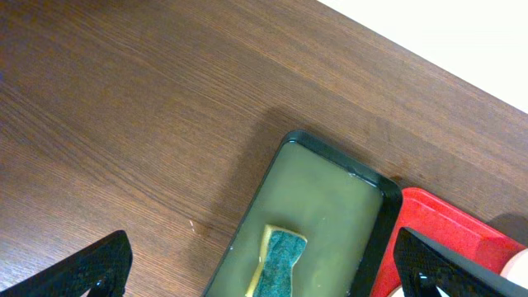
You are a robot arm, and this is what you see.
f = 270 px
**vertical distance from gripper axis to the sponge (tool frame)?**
18.9 cm down

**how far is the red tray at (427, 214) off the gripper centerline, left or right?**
25.1 cm to the right

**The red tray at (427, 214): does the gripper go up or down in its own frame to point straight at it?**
down

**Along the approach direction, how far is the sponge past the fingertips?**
18.1 cm

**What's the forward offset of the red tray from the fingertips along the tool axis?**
25.3 cm

